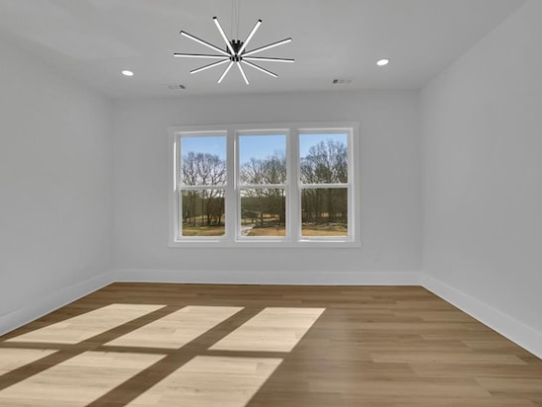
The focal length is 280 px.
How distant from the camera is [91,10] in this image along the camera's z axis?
2206 mm

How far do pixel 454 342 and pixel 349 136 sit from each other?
280cm

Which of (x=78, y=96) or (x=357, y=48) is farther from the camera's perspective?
(x=78, y=96)

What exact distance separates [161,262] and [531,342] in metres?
4.13

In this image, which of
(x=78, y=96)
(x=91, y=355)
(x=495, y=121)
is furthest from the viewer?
(x=78, y=96)

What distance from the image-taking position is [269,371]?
1.92 meters

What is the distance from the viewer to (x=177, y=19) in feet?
7.64

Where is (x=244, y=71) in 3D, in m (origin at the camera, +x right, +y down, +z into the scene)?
(-0.31, -1.55, 3.27)

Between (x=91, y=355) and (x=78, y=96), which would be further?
(x=78, y=96)

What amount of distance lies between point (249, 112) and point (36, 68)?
2.43 metres

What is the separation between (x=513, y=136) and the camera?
235 cm

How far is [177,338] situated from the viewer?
94.8 inches

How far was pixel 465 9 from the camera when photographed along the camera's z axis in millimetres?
2242

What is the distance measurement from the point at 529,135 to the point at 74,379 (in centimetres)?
375

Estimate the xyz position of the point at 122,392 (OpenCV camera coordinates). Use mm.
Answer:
(-912, 1165, 1714)

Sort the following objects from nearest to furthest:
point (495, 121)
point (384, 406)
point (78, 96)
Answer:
point (384, 406) < point (495, 121) < point (78, 96)

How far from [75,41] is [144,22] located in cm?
83

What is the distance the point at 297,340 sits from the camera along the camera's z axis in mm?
2366

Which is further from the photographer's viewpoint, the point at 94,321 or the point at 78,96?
the point at 78,96

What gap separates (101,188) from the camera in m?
3.92

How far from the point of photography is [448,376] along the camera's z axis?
1.87 metres

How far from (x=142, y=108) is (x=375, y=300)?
13.6ft

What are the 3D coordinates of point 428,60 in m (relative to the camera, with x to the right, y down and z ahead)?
(1.75, -1.58, 3.09)
